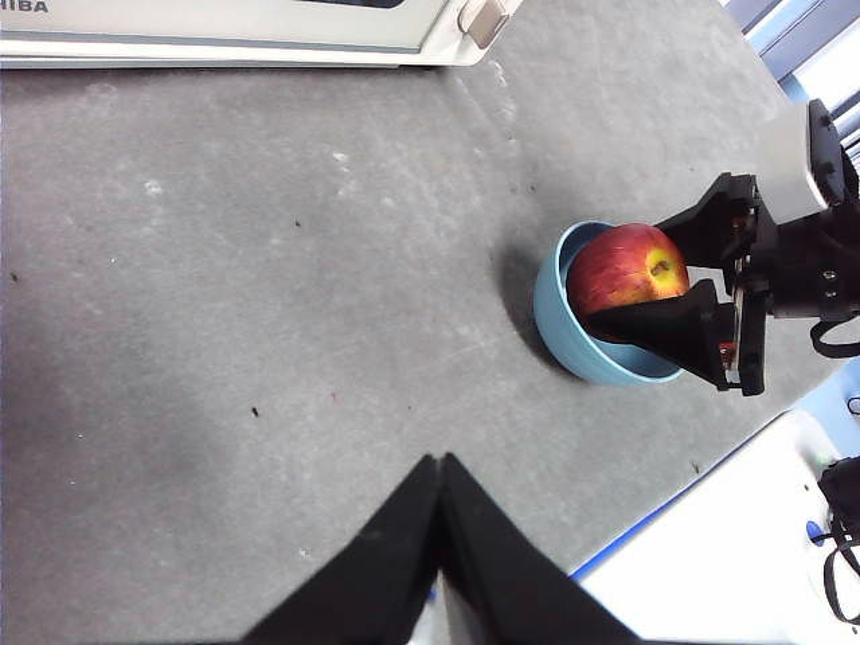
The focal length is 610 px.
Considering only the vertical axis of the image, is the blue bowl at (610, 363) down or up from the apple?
Down

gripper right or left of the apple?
Left

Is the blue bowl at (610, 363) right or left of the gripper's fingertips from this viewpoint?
Right

